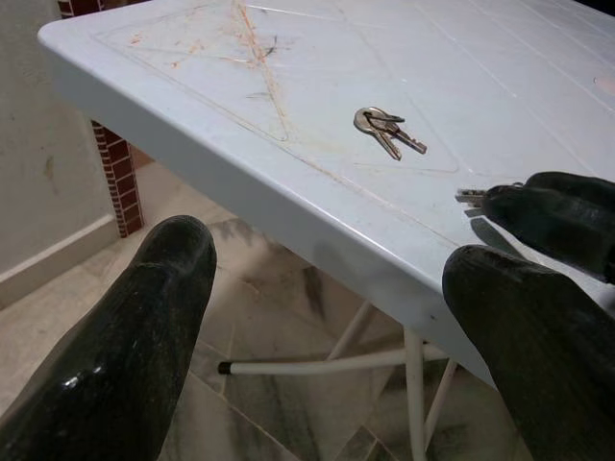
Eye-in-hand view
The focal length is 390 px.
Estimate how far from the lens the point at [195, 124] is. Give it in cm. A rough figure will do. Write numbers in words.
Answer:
Twenty-three centimetres.
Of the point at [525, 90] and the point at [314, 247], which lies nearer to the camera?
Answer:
The point at [314, 247].
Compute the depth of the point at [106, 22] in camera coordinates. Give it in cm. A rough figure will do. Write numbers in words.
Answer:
Twenty-eight centimetres.
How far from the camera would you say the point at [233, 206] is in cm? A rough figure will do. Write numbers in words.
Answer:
Twenty-three centimetres.
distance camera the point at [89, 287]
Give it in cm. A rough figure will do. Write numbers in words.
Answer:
Ninety centimetres.
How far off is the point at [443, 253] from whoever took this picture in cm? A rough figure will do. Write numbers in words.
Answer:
Twenty centimetres.
